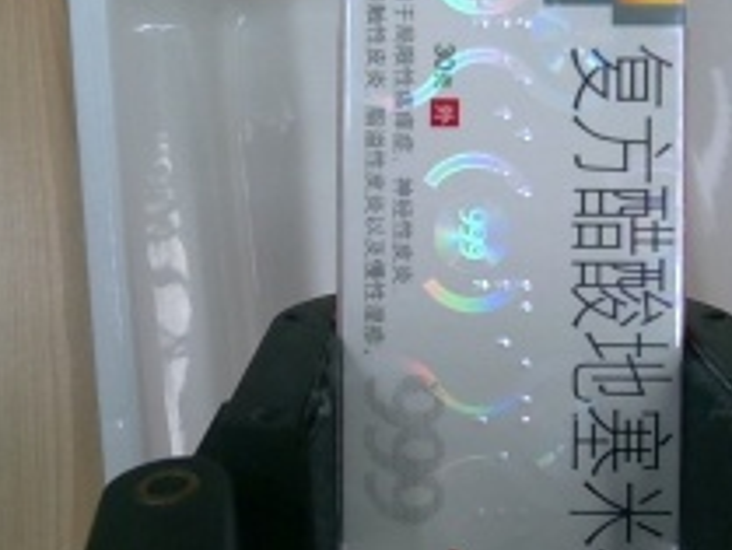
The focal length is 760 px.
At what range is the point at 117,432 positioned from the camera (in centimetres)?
13.1

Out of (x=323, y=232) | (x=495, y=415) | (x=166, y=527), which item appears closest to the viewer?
(x=166, y=527)

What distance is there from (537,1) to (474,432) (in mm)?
50

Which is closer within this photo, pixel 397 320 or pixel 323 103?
pixel 397 320

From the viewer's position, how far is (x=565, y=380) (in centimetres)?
8.5

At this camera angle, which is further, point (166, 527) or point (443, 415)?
point (443, 415)

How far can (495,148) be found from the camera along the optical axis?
8.7 cm

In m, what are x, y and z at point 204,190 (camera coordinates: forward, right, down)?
(0.271, -0.055, -0.029)

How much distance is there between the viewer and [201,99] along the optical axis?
27.6 cm

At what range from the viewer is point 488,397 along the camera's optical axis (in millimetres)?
86

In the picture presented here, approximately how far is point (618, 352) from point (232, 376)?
0.191 metres

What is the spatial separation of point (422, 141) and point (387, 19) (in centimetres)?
1.5

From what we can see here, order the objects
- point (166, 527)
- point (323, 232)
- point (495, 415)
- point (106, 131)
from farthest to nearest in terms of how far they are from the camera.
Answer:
1. point (323, 232)
2. point (106, 131)
3. point (495, 415)
4. point (166, 527)

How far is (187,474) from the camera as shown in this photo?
71mm

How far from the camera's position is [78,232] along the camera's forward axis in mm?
269

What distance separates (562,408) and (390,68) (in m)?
0.044

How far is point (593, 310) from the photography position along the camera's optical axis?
85 millimetres

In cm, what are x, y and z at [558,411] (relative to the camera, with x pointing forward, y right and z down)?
(8.5, 2.2, 1.6)

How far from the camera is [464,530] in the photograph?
0.085 metres

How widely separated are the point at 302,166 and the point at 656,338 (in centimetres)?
20.1

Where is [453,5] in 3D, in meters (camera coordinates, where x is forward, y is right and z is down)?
(0.087, 0.010, -0.031)

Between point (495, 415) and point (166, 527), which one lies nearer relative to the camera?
point (166, 527)

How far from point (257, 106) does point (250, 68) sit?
0.048 ft
